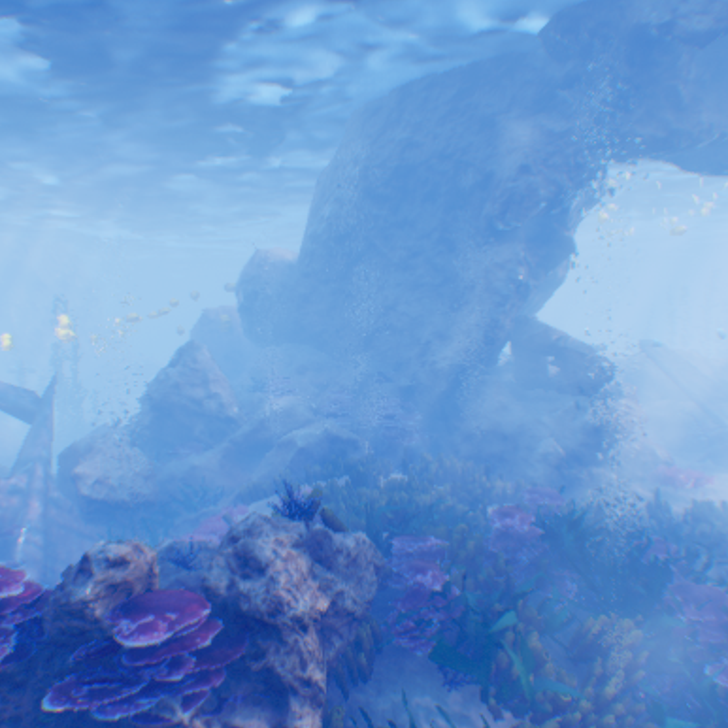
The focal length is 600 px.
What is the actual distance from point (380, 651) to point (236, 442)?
11.5m

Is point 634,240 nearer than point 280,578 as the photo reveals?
No

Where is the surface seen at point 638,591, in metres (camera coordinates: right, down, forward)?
(4.18, 3.48, 9.41)

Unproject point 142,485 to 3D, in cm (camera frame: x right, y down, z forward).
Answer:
(-571, 311, 1526)

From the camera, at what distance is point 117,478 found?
1488cm

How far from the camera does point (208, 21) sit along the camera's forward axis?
13.9 metres

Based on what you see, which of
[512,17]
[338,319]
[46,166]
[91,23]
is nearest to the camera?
[91,23]

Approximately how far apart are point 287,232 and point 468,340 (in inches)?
1340

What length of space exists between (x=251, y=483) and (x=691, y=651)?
1013cm

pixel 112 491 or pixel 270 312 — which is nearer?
pixel 112 491

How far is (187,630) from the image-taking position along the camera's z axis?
19.3ft

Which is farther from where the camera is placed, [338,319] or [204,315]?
[204,315]

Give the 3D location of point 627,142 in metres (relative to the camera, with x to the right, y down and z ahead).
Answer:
(6.80, -5.76, 15.97)

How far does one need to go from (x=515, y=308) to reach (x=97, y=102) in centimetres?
1456

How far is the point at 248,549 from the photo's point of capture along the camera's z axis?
6748 millimetres

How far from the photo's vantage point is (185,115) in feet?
66.3

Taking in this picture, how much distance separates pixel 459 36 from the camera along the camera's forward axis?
1550 centimetres

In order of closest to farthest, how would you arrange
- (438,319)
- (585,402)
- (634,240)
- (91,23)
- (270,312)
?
(91,23) → (585,402) → (438,319) → (270,312) → (634,240)

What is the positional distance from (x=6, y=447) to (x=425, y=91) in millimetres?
24780

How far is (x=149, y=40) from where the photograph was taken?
48.2ft

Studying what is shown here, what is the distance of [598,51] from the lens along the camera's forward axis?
1486cm

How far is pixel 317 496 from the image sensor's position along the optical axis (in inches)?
326

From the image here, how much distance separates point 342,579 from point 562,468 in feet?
36.0
